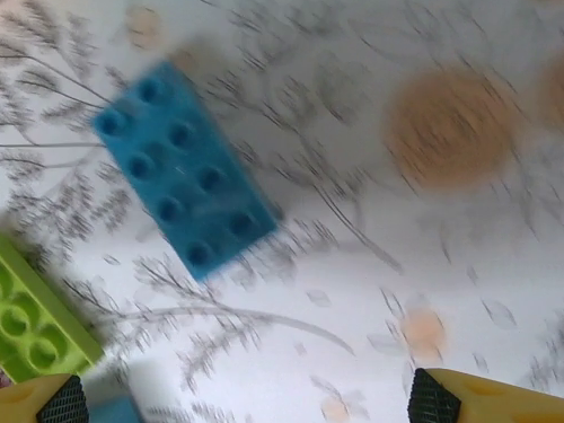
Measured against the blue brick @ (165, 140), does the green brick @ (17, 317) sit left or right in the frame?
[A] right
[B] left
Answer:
[B]
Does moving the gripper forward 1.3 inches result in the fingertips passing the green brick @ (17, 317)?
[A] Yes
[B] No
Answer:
[B]
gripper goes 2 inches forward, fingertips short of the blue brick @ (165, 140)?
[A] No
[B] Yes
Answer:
[B]
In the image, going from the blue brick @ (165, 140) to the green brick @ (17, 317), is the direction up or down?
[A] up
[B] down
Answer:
[B]
